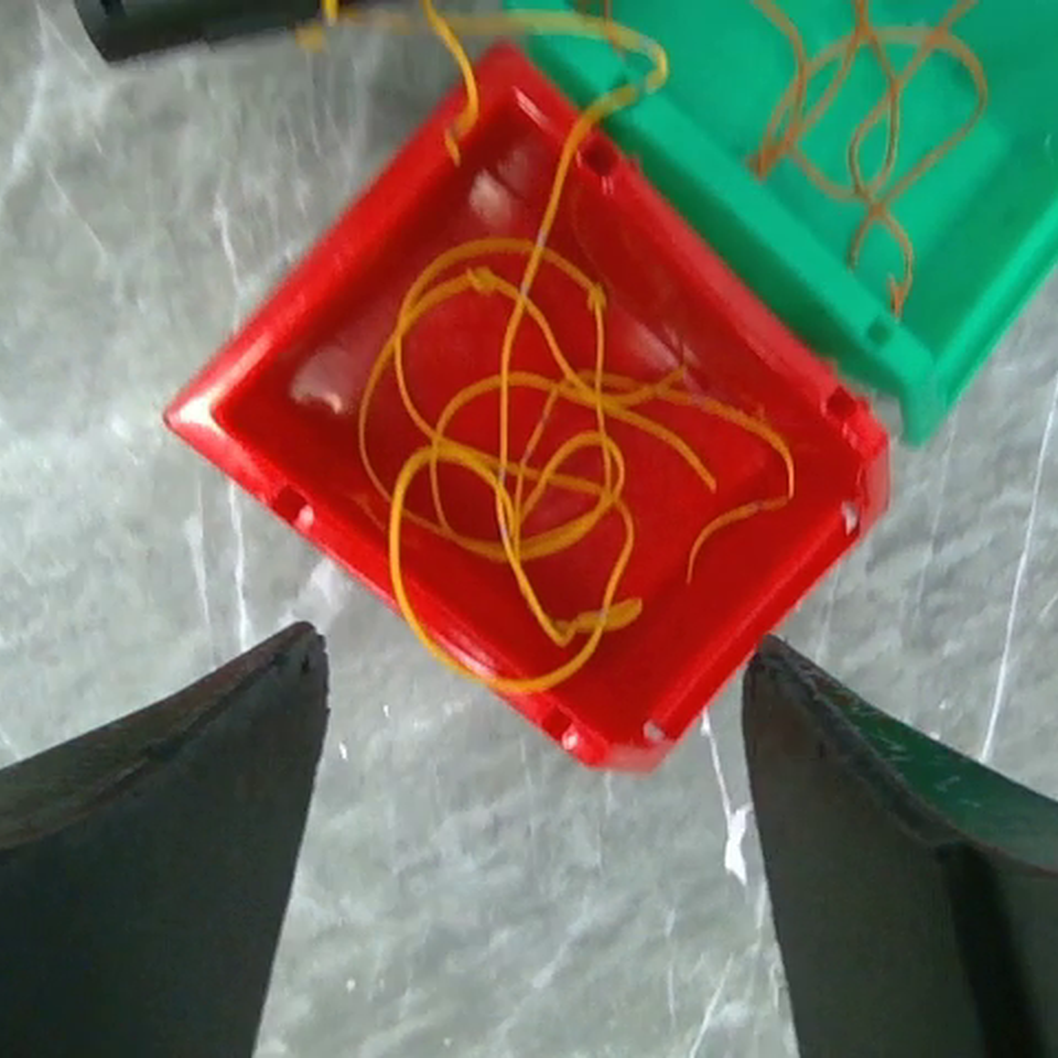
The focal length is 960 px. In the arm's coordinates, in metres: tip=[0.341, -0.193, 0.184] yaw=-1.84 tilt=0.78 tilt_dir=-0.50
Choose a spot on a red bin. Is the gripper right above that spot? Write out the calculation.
Red bin: at (243, 459)
Spot straight below the gripper: (445, 522)
Offset right in the picture ~ -0.053 m
Offset up in the picture ~ 0.025 m
Picture right, in the arm's axes = (cos(yaw), sin(yaw)) = (cos(-1.84), sin(-1.84)) = (-0.266, -0.964)
Picture up, in the arm's axes = (-sin(yaw), cos(yaw)) = (0.964, -0.266)
Move = offset right * picture right + offset up * picture up = -0.053 * (-0.266, -0.964) + 0.025 * (0.964, -0.266) = (0.038, 0.044) m
Goal = tip + move = (0.341, -0.193) + (0.038, 0.044) = (0.379, -0.149) m
Distance to move = sqrt(0.038**2 + 0.044**2) = 0.058 m
Lined up (within 0.02 m)? 0.058 >= 0.02, so no
